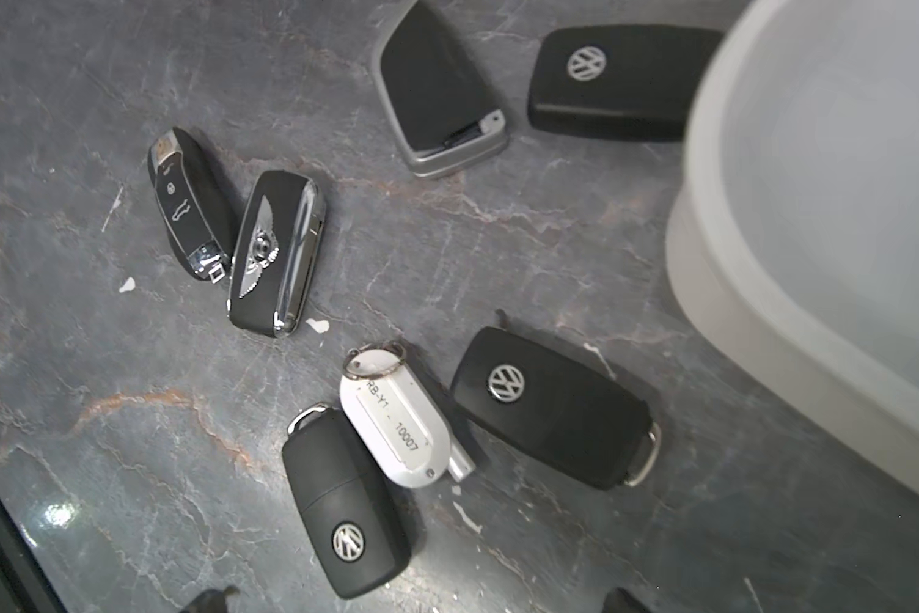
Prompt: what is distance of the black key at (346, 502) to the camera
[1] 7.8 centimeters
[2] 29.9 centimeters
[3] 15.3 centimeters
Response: 3

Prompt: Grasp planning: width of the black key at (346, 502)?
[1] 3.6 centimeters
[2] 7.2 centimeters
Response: 1

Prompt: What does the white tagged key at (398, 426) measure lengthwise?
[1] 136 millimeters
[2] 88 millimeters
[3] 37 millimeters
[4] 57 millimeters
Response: 4

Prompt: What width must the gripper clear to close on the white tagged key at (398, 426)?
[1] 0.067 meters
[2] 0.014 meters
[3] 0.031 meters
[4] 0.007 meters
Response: 3

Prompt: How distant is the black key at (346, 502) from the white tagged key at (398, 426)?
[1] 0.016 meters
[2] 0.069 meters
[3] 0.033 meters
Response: 3

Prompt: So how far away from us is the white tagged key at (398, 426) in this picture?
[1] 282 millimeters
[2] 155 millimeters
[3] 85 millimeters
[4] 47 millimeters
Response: 2

